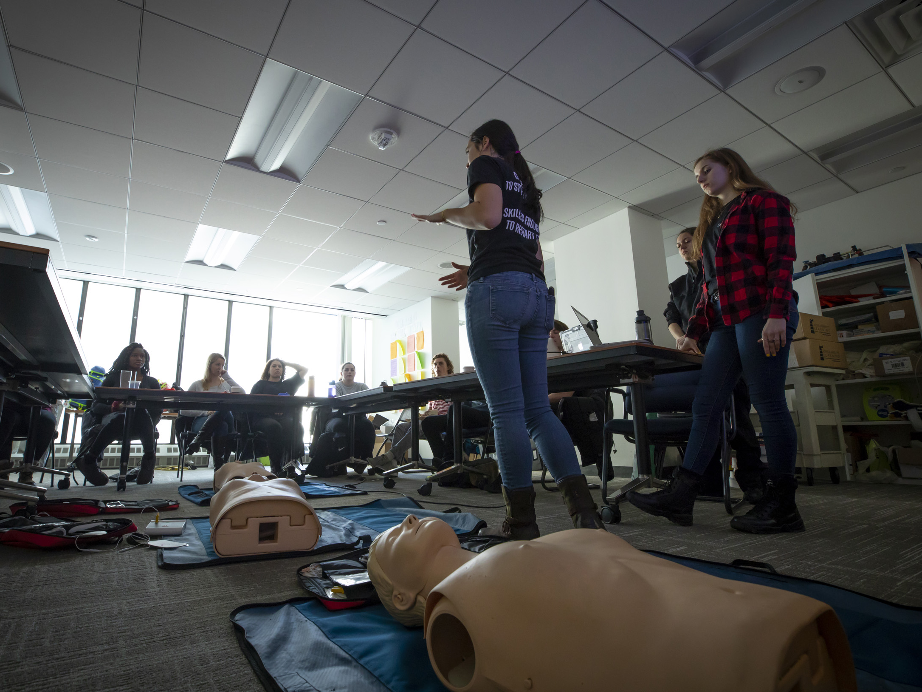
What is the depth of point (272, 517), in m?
1.21
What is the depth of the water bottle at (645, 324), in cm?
243.0
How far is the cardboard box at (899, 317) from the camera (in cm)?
360.8
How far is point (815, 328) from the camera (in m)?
3.58
